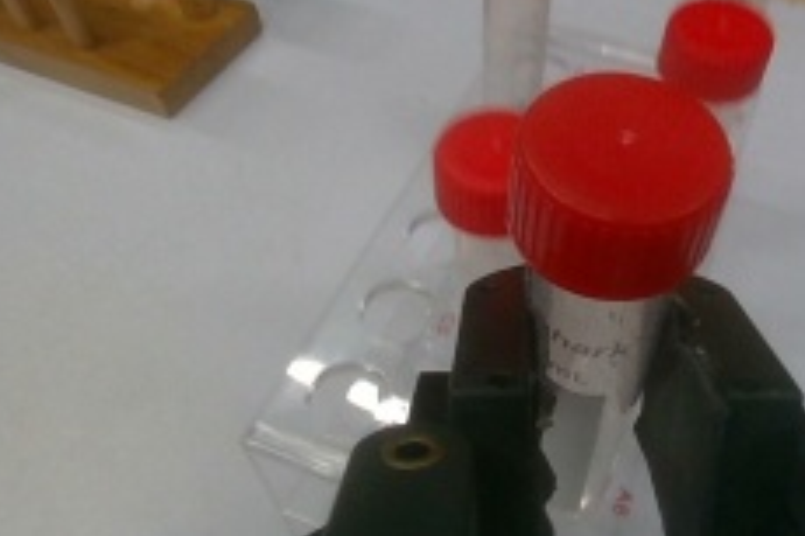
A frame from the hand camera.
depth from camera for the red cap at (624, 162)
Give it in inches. 2.2 in
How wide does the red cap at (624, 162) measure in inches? 0.6 in
